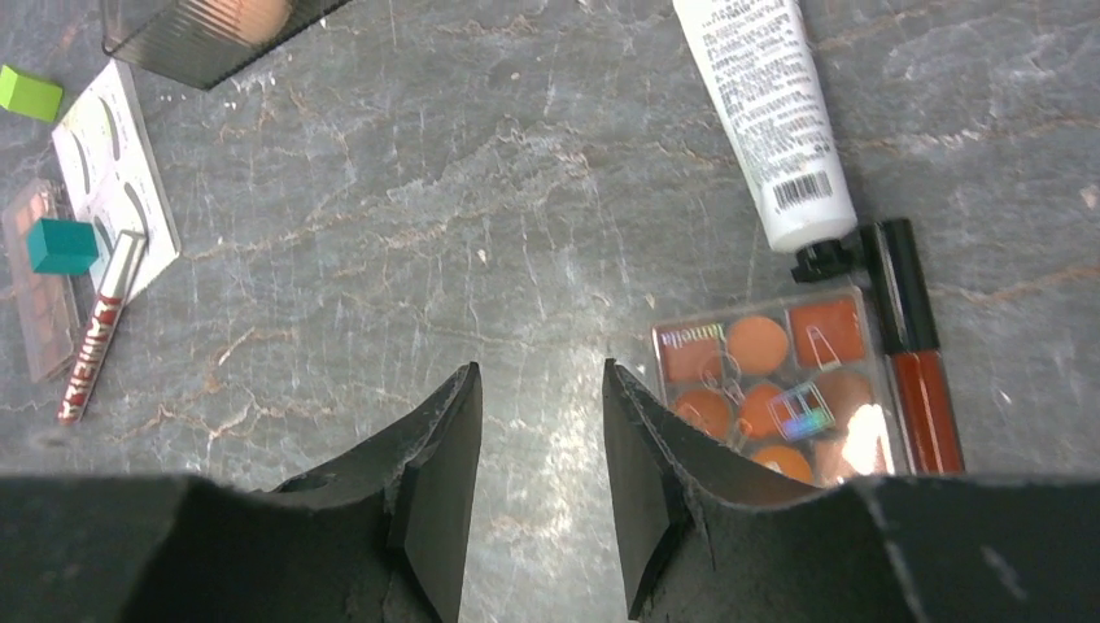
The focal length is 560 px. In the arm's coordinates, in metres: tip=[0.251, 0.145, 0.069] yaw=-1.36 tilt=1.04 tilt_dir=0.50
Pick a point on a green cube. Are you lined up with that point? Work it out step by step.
Green cube: pixel (33, 94)
Where the gripper would land, going straight down: (614, 373)
Offset right in the image ≈ -0.397 m
Offset up in the image ≈ 0.181 m
Image right, in the arm's axes = (cos(yaw), sin(yaw)) = (cos(-1.36), sin(-1.36)) = (0.209, -0.978)
Image up, in the arm's axes = (-sin(yaw), cos(yaw)) = (0.978, 0.209)
Move = offset right × image right + offset up × image up = -0.397 × (0.209, -0.978) + 0.181 × (0.978, 0.209) = (0.094, 0.426) m
Target = tip + move = (0.251, 0.145) + (0.094, 0.426) = (0.345, 0.571) m
Distance to move = √(0.094² + 0.426²) = 0.436 m
Lined up (within 0.02 m)? 0.436 ≥ 0.02, so no
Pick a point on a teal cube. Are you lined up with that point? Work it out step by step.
Teal cube: pixel (62, 252)
Where the gripper would land, going straight down: (614, 373)
Offset right in the image ≈ -0.341 m
Offset up in the image ≈ 0.070 m
Image right, in the arm's axes = (cos(yaw), sin(yaw)) = (cos(-1.36), sin(-1.36)) = (0.209, -0.978)
Image up, in the arm's axes = (-sin(yaw), cos(yaw)) = (0.978, 0.209)
Move = offset right × image right + offset up × image up = -0.341 × (0.209, -0.978) + 0.070 × (0.978, 0.209) = (-0.003, 0.348) m
Target = tip + move = (0.251, 0.145) + (-0.003, 0.348) = (0.248, 0.493) m
Distance to move = √((-0.003)² + 0.348²) = 0.348 m
Lined up (within 0.02 m)? 0.348 ≥ 0.02, so no
